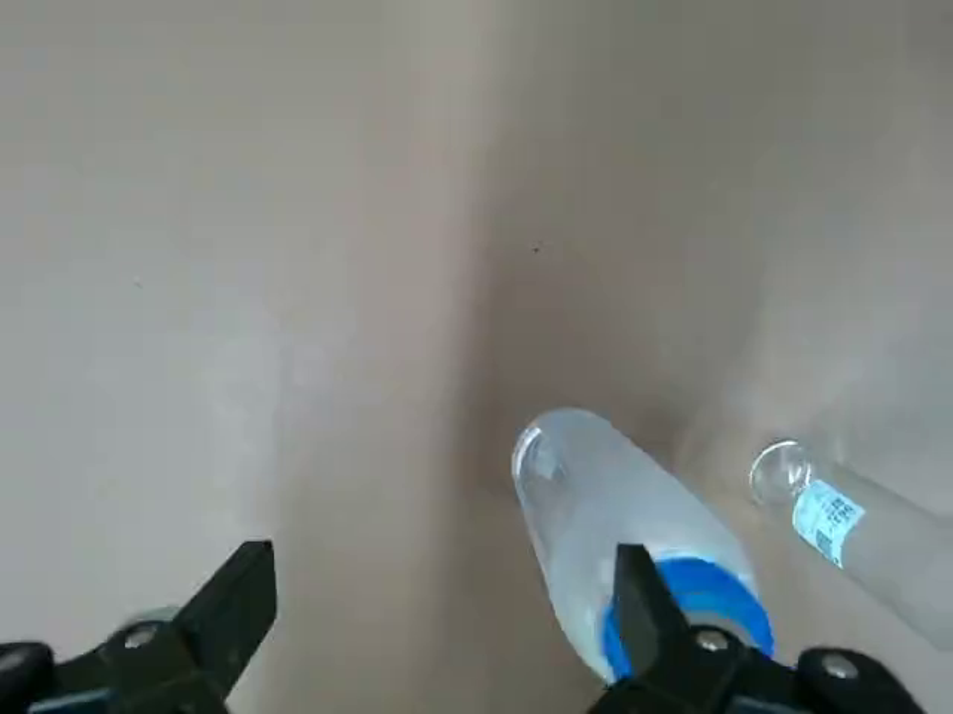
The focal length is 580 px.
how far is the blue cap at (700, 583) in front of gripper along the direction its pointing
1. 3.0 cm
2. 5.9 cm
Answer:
2
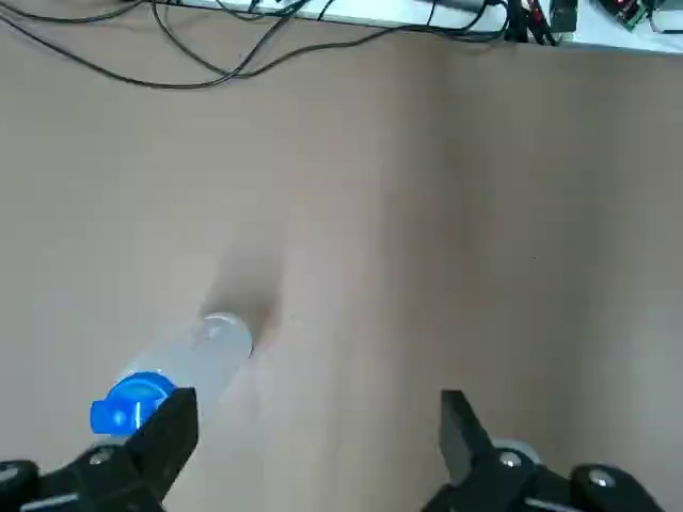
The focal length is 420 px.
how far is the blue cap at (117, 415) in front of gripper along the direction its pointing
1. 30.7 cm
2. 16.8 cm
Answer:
2
